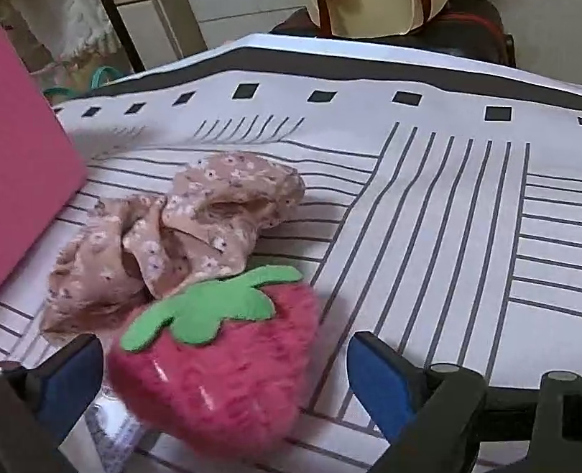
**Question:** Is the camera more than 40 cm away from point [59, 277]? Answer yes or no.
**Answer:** No.

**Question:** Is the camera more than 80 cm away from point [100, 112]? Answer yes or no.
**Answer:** No.

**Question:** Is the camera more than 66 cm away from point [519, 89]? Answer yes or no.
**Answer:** No.

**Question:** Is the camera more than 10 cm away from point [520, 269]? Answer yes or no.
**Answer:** Yes.

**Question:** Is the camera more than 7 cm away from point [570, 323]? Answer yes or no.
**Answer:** Yes.

